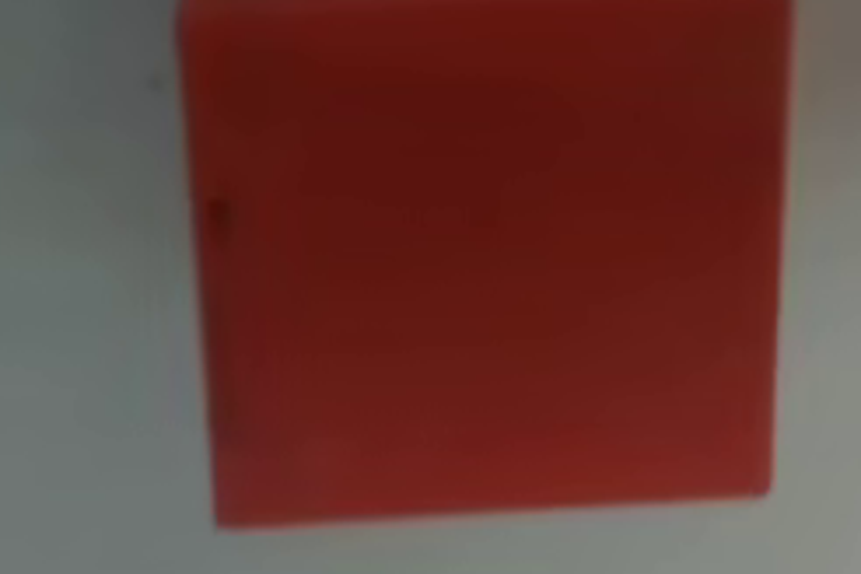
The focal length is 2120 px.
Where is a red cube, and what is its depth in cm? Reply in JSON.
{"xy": [488, 47], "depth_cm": 14.1}
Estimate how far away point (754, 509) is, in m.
0.210
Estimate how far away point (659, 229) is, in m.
0.147
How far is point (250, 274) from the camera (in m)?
0.147
